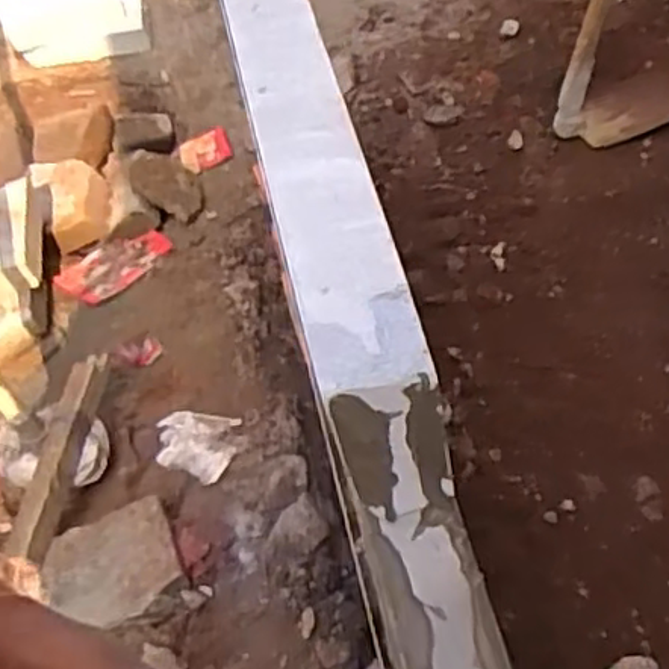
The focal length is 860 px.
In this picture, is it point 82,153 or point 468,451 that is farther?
point 82,153

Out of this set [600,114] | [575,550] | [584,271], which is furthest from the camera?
[600,114]

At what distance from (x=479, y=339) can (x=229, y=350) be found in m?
0.51

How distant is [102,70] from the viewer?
2189 mm

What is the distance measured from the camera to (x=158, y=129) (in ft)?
6.67

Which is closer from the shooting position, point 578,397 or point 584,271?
point 578,397

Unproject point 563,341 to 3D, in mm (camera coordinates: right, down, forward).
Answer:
(388, 12, 1392)

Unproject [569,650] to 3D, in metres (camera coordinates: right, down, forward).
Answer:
(0.325, 0.432, 1.143)

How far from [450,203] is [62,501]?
33.35 inches

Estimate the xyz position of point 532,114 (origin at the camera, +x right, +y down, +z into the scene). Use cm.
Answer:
(40.4, -44.7, 168.2)

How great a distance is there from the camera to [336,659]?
1.32 m

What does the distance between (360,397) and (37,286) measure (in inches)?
51.62

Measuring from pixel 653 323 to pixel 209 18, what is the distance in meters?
1.35

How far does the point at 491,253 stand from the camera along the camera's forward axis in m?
1.55

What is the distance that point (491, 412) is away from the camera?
136.1 cm

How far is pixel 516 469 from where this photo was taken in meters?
1.29

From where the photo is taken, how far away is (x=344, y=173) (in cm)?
63.7

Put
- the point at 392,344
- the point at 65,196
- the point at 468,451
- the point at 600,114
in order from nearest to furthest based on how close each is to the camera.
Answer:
1. the point at 392,344
2. the point at 468,451
3. the point at 600,114
4. the point at 65,196

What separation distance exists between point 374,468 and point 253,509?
0.89m

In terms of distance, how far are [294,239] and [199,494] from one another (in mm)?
986

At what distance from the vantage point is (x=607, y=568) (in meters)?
1.18

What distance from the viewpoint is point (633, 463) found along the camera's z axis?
4.029 ft

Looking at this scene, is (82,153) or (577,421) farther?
(82,153)
